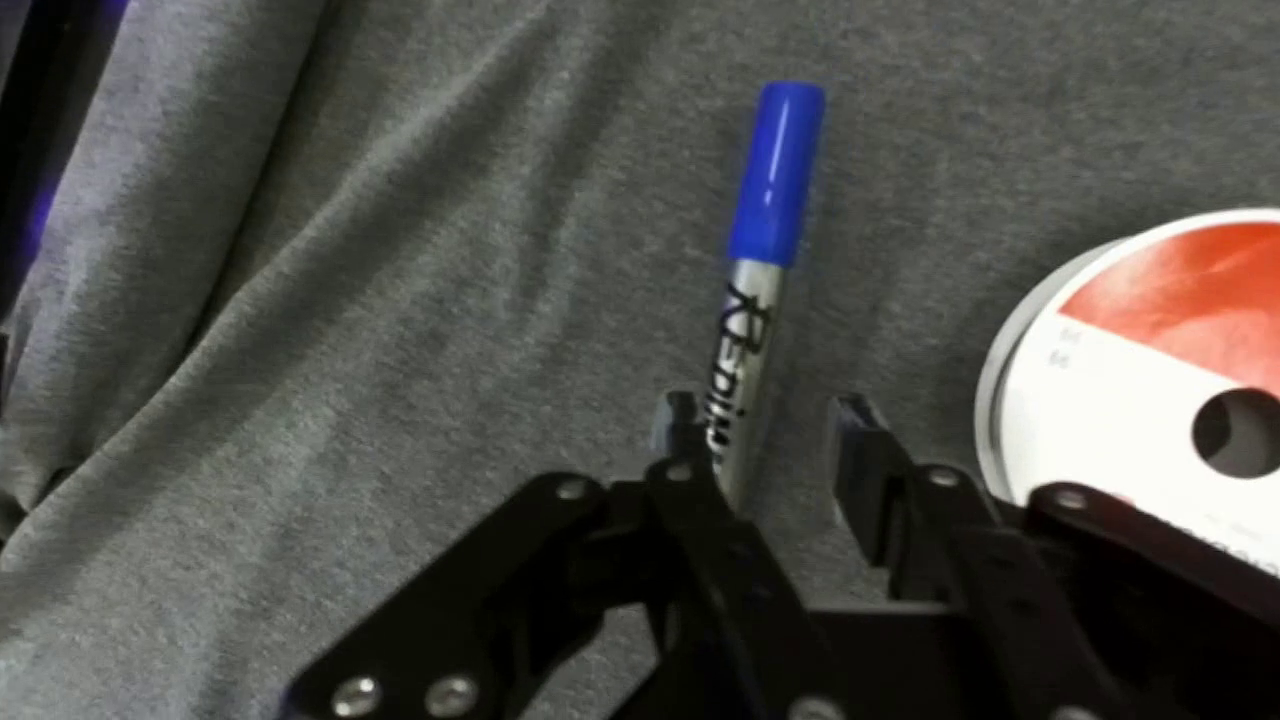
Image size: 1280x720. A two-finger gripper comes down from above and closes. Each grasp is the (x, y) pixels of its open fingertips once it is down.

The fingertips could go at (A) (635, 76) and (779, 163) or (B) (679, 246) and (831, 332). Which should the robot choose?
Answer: B

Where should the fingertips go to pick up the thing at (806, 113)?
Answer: [[689, 286], [823, 308]]

